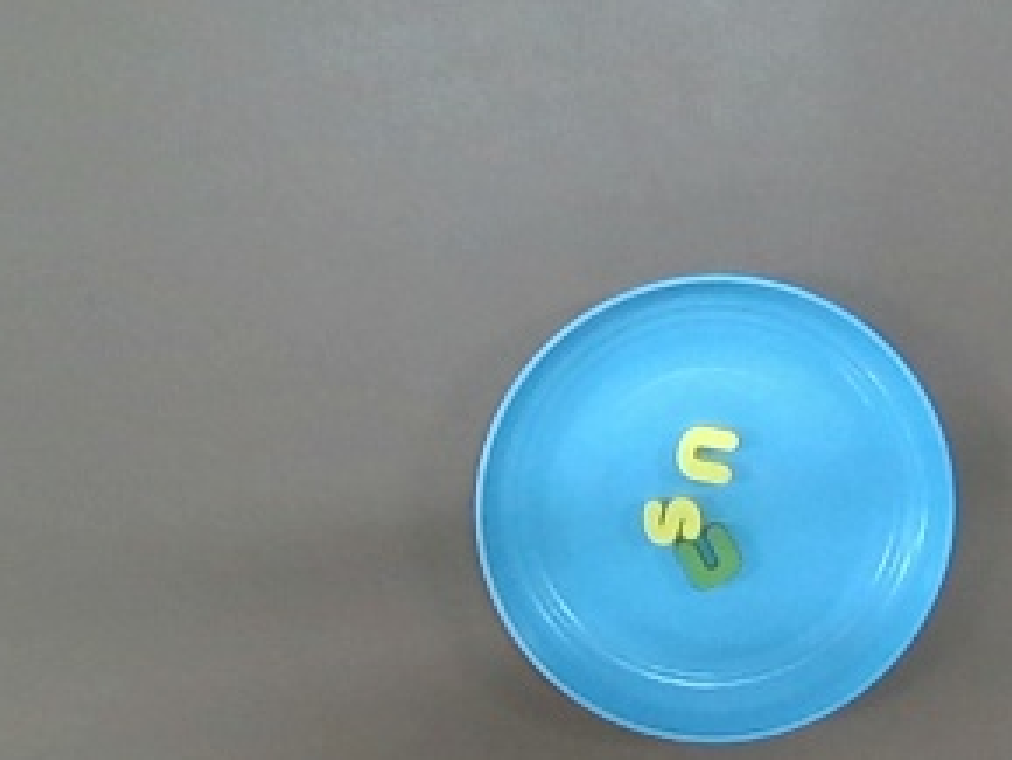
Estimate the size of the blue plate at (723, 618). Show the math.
Actual size: about 19.5 cm
Edges: (477, 509), (954, 509)
Apparent size = 954 - 477 = 477 px
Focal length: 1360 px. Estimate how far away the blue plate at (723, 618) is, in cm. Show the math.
Depth = focal length * actual size / apparent size = 1360 * 19.5 / 477 = 55.6 cm
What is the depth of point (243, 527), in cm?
58.3
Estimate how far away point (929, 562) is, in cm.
56.3
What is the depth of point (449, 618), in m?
0.589
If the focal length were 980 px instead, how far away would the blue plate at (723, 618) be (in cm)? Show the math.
Depth = focal length * actual size / apparent size = 980 * 19.5 / 477 = 40.1 cm
